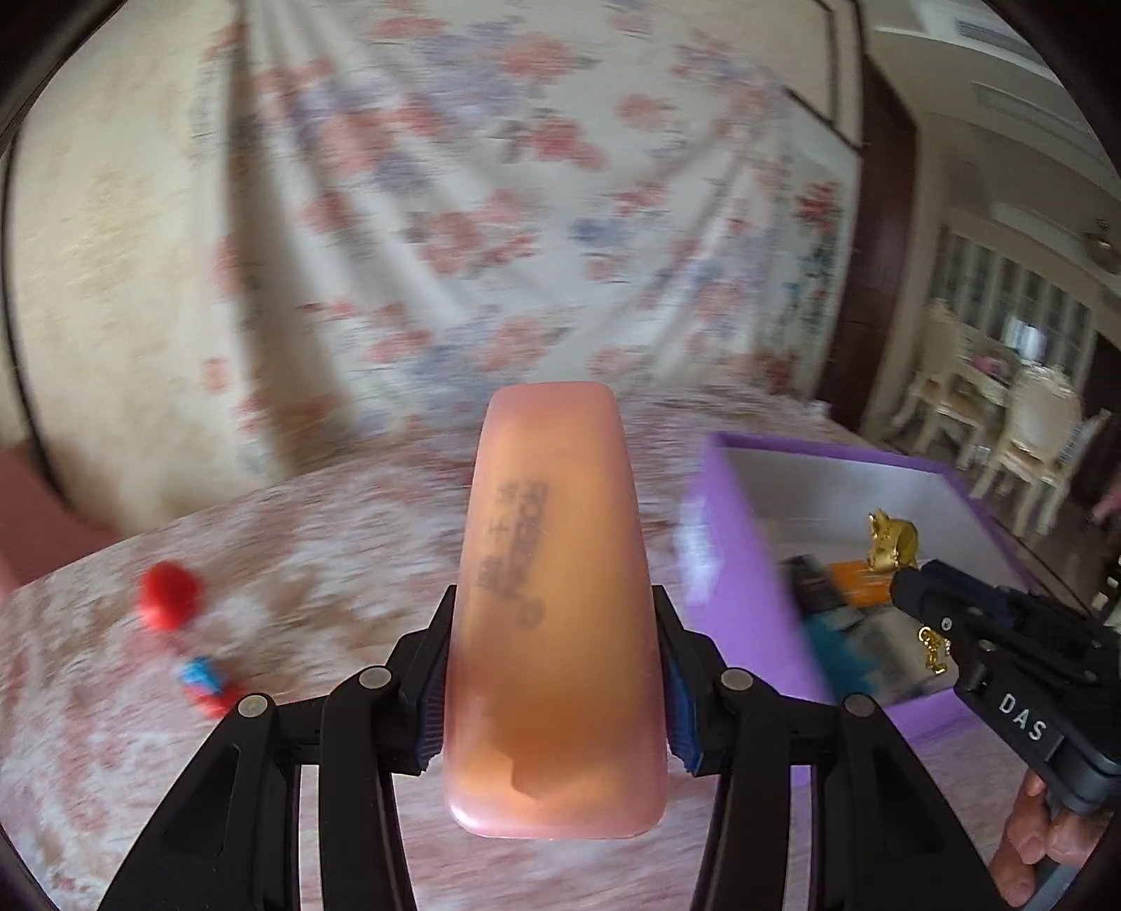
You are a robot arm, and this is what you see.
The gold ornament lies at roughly 0.139 m from the camera.
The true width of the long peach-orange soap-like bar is 0.045 m.
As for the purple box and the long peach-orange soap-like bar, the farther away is the purple box.
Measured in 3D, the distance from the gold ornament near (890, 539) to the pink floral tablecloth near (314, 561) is 0.412 m.
